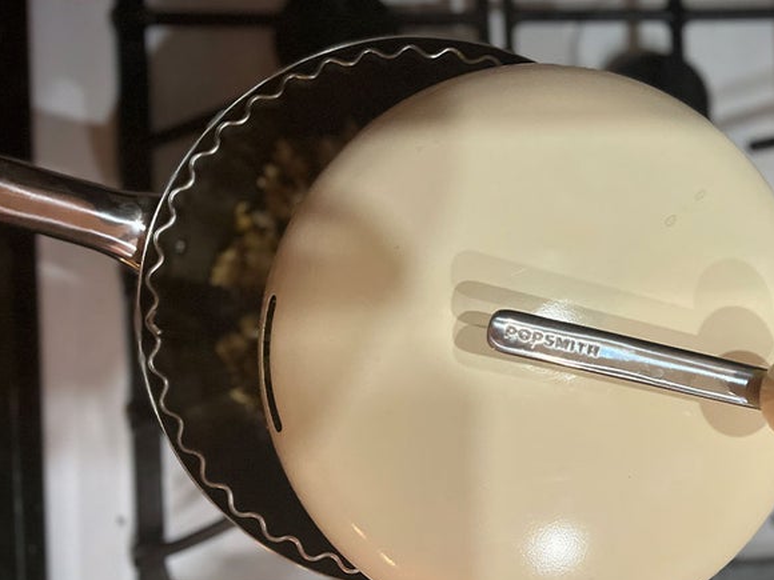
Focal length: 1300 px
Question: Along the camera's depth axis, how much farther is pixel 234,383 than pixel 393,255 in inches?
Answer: ~6.5 inches.

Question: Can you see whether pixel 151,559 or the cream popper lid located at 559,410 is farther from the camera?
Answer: Pixel 151,559.

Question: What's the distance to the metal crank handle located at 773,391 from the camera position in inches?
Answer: ~19.8 inches.

